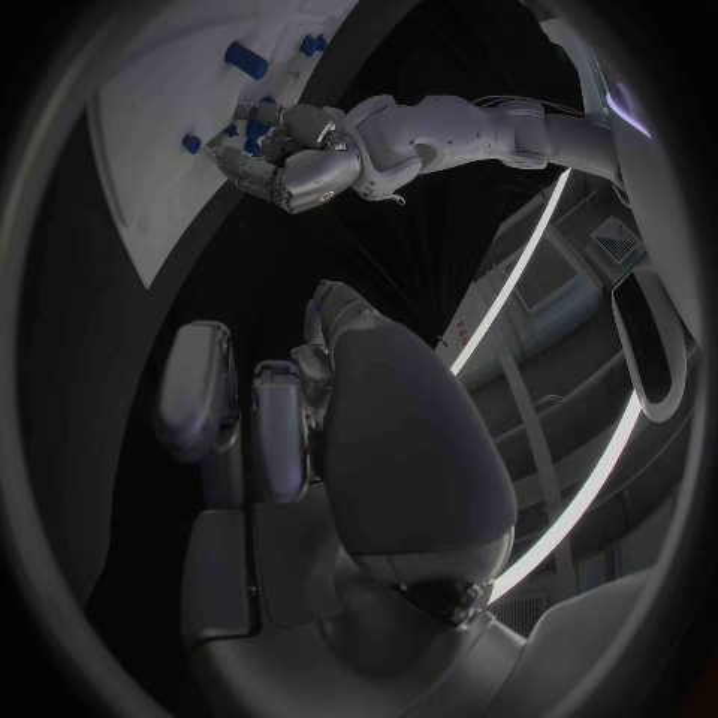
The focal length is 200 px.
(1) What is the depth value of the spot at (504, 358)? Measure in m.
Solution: 2.19 m
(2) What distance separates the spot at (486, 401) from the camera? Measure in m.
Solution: 2.35 m
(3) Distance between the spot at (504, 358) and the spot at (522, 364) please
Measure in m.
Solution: 0.25 m
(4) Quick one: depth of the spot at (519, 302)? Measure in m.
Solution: 2.01 m
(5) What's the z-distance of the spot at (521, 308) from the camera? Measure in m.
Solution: 2.01 m
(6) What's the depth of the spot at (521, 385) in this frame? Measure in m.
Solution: 2.05 m
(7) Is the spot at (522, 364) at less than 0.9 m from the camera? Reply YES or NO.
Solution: NO
